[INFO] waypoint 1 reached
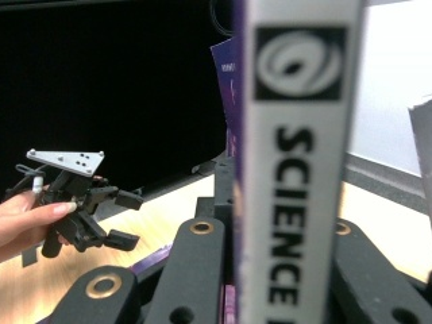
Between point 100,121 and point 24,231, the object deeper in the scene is point 100,121.
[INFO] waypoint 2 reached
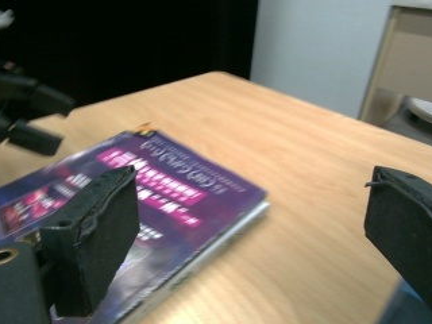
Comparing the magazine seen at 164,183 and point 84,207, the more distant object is the magazine seen at 164,183.
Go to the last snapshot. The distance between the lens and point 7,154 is 0.38 meters.
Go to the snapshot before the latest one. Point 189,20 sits 1.40 meters from the camera.
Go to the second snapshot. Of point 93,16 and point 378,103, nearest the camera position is point 93,16.
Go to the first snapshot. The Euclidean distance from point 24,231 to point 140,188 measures 1.22 meters.
